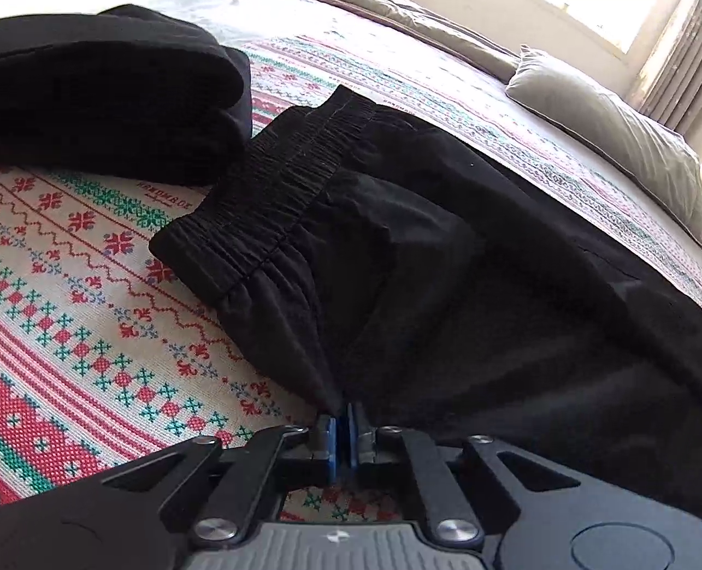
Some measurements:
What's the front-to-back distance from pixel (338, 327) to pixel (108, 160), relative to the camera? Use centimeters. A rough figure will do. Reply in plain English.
With pixel (338, 327) set to zero depth, pixel (108, 160) sits at 3 cm.
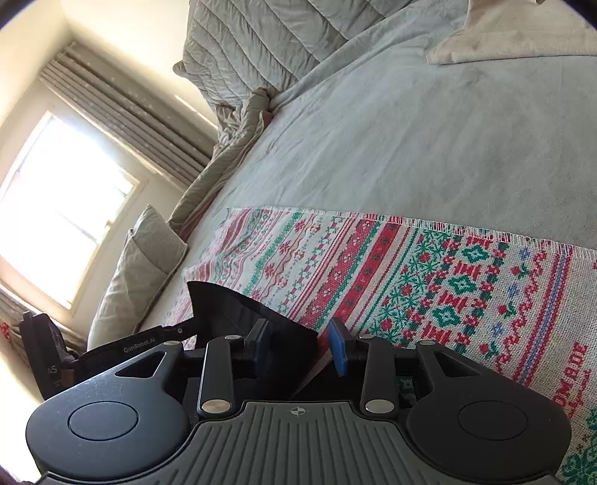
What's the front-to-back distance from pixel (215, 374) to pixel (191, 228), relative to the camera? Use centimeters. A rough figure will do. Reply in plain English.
With pixel (215, 374) set to zero depth, pixel (191, 228) sits at 81 cm.
